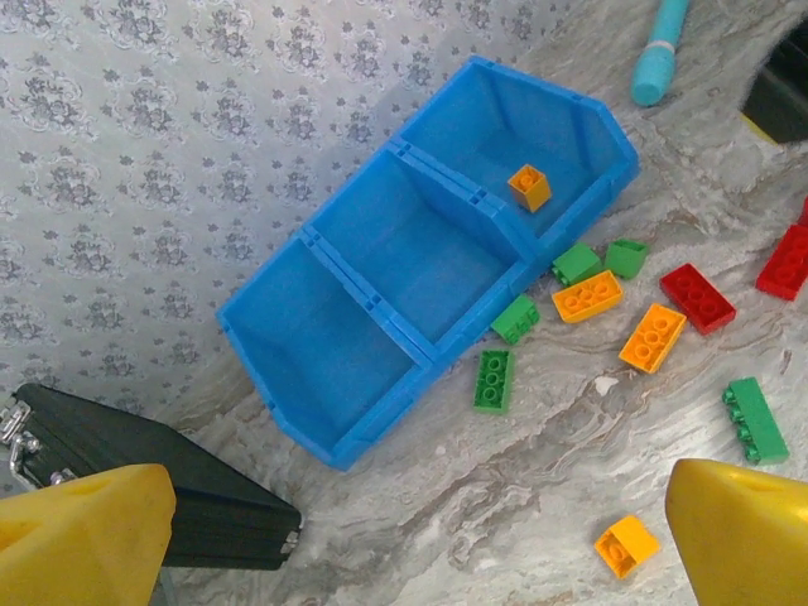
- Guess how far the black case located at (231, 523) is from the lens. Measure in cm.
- 45.2 cm.
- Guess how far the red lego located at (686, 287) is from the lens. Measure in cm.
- 46.6 cm.
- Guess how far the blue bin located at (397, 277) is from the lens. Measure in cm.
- 64.9 cm.
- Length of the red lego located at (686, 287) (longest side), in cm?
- 6.6 cm.
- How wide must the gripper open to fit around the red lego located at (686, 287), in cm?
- 3.8 cm.
